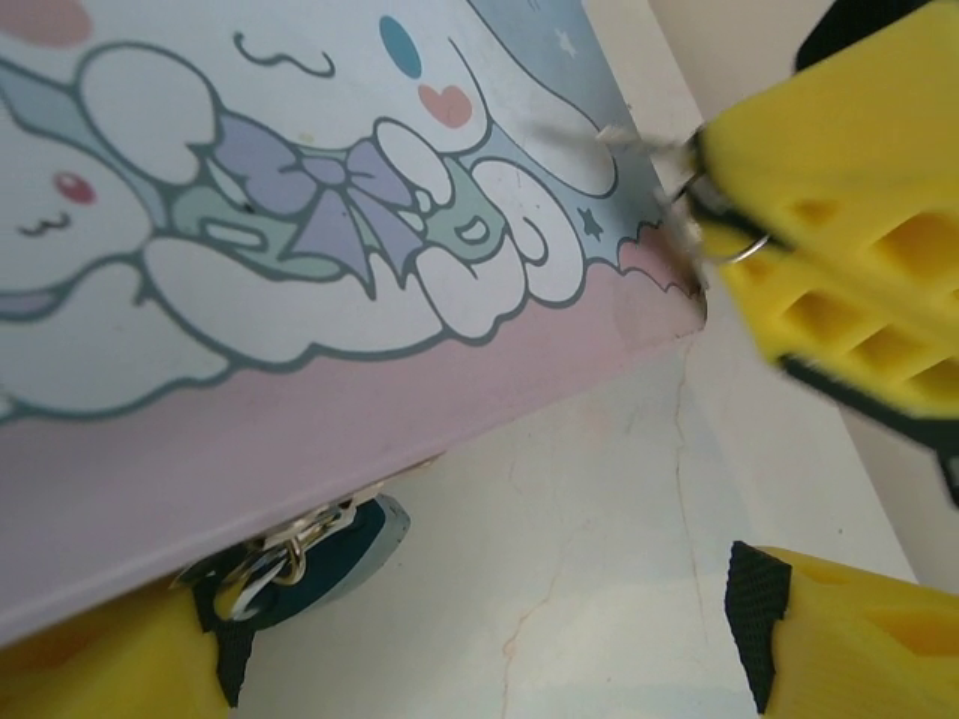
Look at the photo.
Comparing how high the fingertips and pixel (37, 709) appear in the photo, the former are higher.
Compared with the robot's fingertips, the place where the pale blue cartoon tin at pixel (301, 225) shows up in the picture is higher.
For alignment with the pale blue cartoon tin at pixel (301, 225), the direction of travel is left.
